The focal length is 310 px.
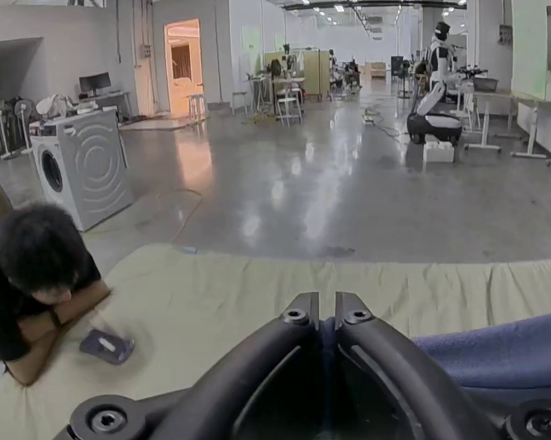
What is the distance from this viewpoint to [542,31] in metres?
2.04

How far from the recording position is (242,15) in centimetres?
594.7

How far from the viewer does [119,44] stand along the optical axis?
588.0cm

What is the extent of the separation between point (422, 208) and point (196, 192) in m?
1.99

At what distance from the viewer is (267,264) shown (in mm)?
946

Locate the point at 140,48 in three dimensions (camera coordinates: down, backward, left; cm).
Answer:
(-380.9, -608.1, 334.3)

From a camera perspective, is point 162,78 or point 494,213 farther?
point 162,78

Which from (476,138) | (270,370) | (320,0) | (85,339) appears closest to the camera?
(270,370)

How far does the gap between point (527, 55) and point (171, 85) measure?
7.11 metres

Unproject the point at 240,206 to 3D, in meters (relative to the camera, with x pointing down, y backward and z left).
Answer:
(-0.103, -2.515, 0.289)

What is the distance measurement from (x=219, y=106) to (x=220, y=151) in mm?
3127

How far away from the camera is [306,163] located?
3.31 meters

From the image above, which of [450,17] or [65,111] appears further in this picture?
[450,17]

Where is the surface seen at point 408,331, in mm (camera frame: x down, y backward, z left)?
(265, -636, -288)

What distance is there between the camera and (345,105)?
19.732ft

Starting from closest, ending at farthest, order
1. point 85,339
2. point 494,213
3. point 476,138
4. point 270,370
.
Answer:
point 270,370
point 85,339
point 494,213
point 476,138

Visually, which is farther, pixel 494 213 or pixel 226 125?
pixel 226 125

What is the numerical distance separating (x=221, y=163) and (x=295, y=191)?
1.25m

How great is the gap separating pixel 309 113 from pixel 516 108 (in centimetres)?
384.3

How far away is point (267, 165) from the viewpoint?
3385 millimetres

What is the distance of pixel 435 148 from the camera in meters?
2.86

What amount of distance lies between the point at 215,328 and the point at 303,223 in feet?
5.01

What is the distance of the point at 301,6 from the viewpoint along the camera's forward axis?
5.80 meters
